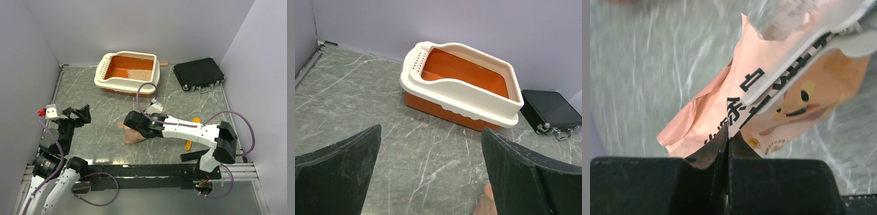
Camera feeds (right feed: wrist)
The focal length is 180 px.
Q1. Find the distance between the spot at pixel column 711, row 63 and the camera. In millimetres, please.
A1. 323 millimetres

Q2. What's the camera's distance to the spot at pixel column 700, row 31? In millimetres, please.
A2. 323 millimetres

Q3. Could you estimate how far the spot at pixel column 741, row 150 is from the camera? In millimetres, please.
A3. 90 millimetres

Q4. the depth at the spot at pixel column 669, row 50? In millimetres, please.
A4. 360 millimetres

